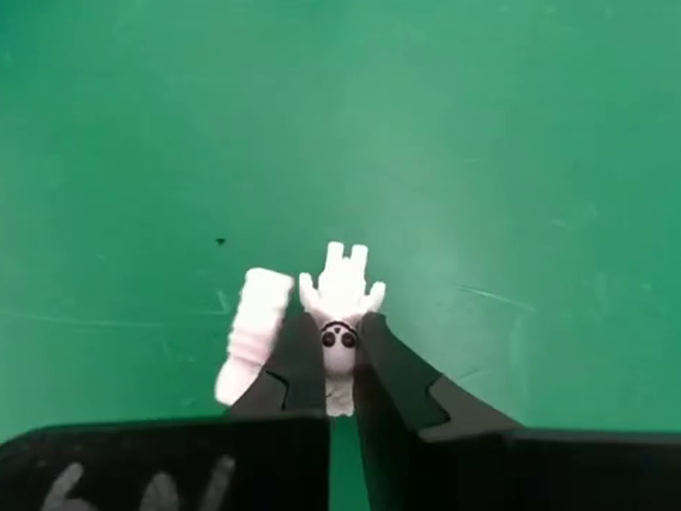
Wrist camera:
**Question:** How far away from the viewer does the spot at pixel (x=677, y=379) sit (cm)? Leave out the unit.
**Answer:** 12.5

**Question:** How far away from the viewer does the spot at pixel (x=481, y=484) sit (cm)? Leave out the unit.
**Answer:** 5.0

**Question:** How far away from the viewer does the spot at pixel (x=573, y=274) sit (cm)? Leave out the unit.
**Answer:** 13.2

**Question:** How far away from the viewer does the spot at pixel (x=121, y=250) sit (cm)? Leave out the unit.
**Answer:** 12.9

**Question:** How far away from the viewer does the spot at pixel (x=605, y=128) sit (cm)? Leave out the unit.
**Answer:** 14.3

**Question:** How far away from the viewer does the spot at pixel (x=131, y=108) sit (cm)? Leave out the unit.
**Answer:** 14.0

